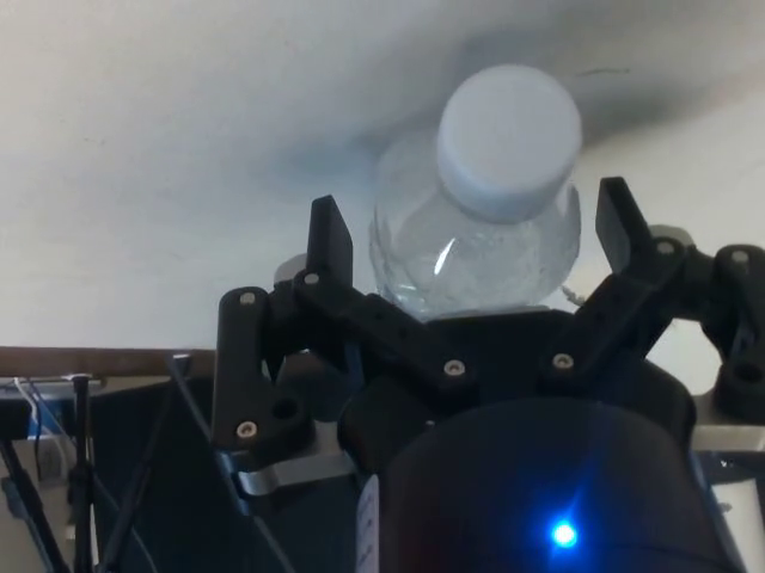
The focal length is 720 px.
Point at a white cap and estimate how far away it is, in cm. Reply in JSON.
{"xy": [510, 122], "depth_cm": 16.0}
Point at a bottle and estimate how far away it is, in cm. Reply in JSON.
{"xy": [476, 227], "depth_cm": 18.2}
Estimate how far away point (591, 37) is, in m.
0.185
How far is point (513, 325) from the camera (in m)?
0.156
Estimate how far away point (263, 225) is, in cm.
31.8
